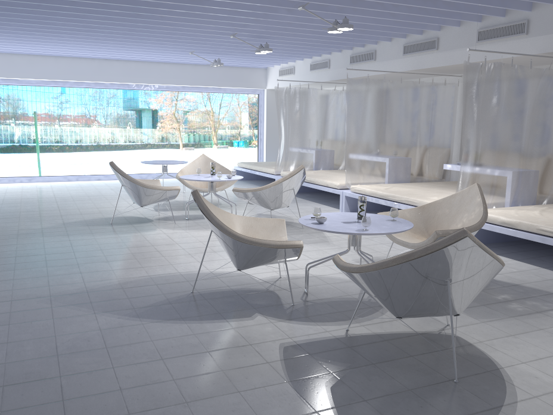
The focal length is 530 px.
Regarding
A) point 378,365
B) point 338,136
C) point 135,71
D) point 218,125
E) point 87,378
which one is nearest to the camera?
point 87,378

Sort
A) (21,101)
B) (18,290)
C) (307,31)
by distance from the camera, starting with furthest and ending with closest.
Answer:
(21,101), (307,31), (18,290)

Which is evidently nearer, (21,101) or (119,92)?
(21,101)

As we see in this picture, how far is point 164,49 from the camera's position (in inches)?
366

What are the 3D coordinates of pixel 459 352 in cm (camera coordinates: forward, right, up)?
(293, 101, -80)

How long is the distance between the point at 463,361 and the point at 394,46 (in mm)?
6032

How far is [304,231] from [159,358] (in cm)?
352

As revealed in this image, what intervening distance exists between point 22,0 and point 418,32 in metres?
4.94

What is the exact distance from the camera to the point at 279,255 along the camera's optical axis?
353 centimetres

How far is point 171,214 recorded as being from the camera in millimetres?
7118

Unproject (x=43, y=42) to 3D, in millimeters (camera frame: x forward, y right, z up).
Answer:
(8475, -3747, 2662)

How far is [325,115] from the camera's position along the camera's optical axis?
31.9 ft

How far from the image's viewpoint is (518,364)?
2.79m

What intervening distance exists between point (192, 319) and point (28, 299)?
4.10ft

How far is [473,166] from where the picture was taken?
544 centimetres

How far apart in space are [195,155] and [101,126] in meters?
2.39

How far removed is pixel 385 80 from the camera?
7.49 metres

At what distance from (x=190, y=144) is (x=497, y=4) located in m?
9.03

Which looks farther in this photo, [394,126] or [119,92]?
[119,92]

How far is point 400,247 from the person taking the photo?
543cm

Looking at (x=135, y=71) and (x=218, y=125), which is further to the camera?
(x=218, y=125)

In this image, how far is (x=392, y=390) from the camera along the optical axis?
249 centimetres

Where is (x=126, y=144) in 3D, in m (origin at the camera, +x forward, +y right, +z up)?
(12.70, -3.63, 1.52)
